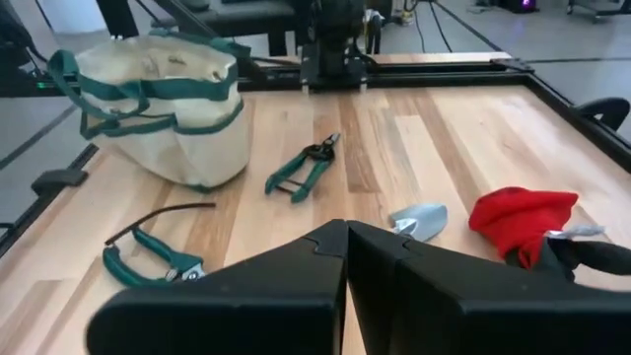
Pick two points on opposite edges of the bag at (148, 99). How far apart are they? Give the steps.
True size ≈ 16.9 cm
Edge pixels: (148, 35), (149, 170)
Size in pixels = √((149 − 148)² + (170 − 35)²) = 135 px
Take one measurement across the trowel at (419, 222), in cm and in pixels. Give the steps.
True size ≈ 6.0 cm
Edge pixels: (390, 222), (446, 222)
Size in pixels = 446 − 390 = 56 px
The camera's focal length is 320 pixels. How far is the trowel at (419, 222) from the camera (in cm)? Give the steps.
Depth = focal length × true size / size in pixels = 320 × 6.0 / 56 = 34.3 cm
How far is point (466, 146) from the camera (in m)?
0.46
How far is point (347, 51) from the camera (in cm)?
59.3
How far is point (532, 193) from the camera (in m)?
0.30
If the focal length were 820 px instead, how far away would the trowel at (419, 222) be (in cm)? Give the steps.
Depth = focal length × true size / size in pixels = 820 × 6.0 / 56 = 87.9 cm
